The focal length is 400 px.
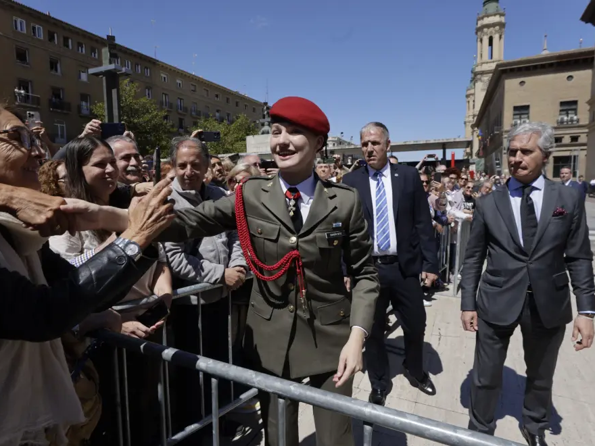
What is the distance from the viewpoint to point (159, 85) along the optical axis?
146 feet

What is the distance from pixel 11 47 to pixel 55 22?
4721 mm

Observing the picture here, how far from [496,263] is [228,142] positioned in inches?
1523

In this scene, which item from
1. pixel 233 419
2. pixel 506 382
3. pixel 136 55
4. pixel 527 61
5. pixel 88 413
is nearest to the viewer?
pixel 88 413

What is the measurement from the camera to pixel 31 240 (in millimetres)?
1343

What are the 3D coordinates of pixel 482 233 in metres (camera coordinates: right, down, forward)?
(1.28, 0.07, 2.86)

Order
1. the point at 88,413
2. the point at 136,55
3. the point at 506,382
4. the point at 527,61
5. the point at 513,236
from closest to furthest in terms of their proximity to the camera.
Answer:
the point at 88,413 < the point at 513,236 < the point at 506,382 < the point at 136,55 < the point at 527,61

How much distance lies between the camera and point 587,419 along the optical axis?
3.25 meters

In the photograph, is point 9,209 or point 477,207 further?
point 477,207

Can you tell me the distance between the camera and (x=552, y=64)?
48.4 m

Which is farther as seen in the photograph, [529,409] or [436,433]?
[529,409]

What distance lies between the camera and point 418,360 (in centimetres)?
366

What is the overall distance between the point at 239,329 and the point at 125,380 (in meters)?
1.20

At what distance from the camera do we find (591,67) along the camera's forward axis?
47.4 metres

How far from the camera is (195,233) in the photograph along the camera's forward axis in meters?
1.87

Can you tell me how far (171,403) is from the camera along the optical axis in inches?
108

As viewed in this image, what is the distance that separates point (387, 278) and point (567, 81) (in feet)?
185

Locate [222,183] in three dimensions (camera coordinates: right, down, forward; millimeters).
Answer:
(-1168, -616, 6271)

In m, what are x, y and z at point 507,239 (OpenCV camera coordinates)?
(1.37, 0.11, 2.70)

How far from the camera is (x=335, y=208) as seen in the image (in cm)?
192

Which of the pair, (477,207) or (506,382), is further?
(506,382)

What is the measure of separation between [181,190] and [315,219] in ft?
4.83

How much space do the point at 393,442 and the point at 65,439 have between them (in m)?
2.23
